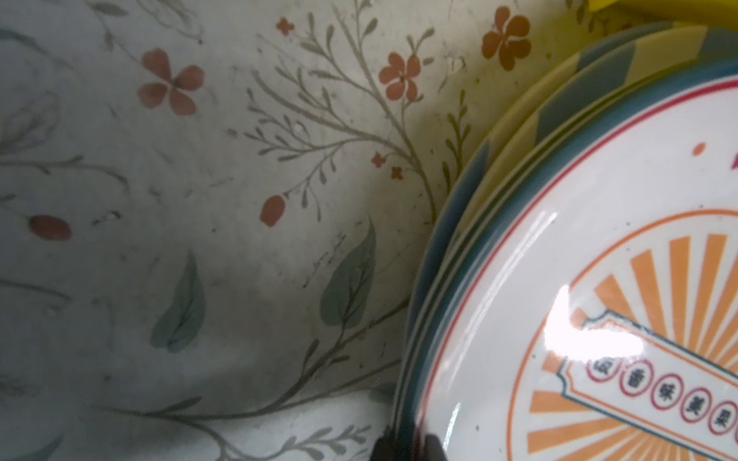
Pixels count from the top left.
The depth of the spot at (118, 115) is 95 mm.
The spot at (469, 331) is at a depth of 91 mm.
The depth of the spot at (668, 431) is 119 mm.
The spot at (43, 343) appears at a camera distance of 100 mm.
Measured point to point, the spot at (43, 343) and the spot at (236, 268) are 47 mm apart.
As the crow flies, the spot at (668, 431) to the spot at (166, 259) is 168 mm.
